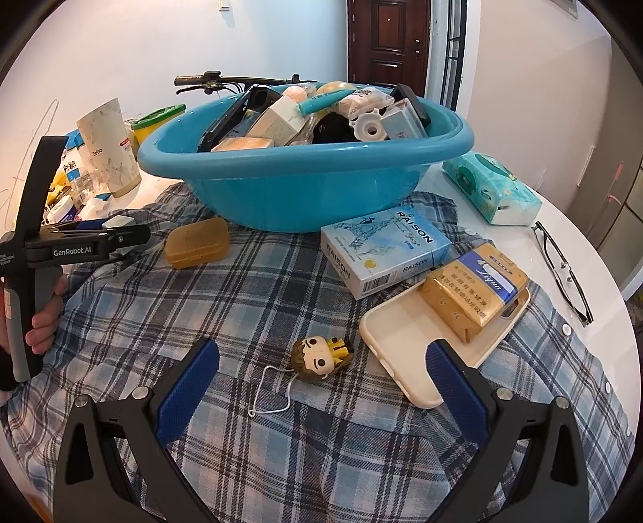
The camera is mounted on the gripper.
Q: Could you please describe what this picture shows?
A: A gripper's black jaws with blue pads reach over a table covered by a checked shirt, where various small items lie in front of a large blue tub full of odds and ends, with a hand holding another black device on the left.
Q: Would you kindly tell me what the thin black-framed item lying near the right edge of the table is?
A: It is a pair of eyeglasses.
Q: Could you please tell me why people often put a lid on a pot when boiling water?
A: A lid traps heat and steam, so the water boils faster.
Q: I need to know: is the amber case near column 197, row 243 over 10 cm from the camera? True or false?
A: True
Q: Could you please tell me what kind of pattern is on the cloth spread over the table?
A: A blue, white and black plaid.
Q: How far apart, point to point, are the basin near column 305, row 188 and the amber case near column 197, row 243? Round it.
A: ~11 cm
